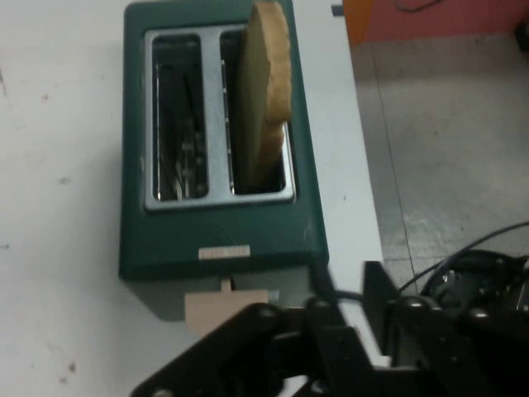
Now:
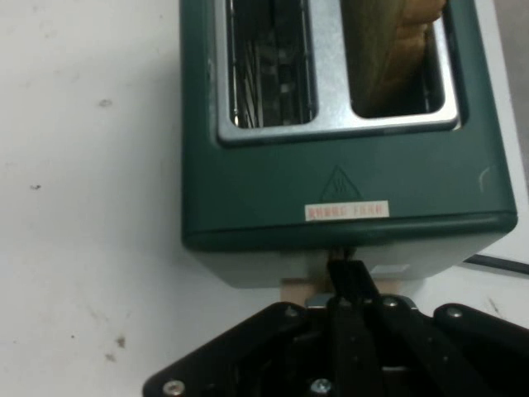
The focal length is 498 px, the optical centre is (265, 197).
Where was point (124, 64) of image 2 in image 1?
[82, 149]
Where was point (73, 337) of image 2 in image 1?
[33, 366]
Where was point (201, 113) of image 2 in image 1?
[134, 192]
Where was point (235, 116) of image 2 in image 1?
[158, 193]
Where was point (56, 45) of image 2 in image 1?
[27, 134]
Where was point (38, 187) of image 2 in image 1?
[7, 246]
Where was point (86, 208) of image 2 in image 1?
[47, 263]
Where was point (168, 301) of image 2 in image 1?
[111, 335]
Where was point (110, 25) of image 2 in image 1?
[71, 119]
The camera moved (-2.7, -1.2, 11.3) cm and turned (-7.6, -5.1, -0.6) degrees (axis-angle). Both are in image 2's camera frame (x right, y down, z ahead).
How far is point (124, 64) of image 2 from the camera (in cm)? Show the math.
Match in image 1: (82, 149)
Lens distortion: small
Without the rotation = (82, 149) rotated by (7.6, 5.1, 0.6) degrees = (128, 82)
Parallax in y = 82 - 64 = 18 px
Pixels from centre = 82 - 197 = -115 px
Depth = (focal length * move down - pixels from centre * move ahead) / parallax = (498 * (-1.2) - (-115) * 11.3) / 18 = (-597.6 - (-1299.5)) / 18 = 701.9 / 18 = 39.0 cm
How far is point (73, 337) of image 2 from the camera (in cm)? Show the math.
Match in image 1: (33, 366)
Lens distortion: small
Without the rotation = (33, 366) rotated by (7.6, 5.1, 0.6) degrees = (90, 288)
Parallax in y = 288 - 337 = -49 px
Pixels from centre = 288 - 197 = 91 px
Depth = (focal length * move down - pixels from centre * move ahead) / parallax = (498 * (-1.2) - 91 * 11.3) / (-49) = (-597.6 - 1028.3) / (-49) = -1625.9 / (-49) = 33.2 cm
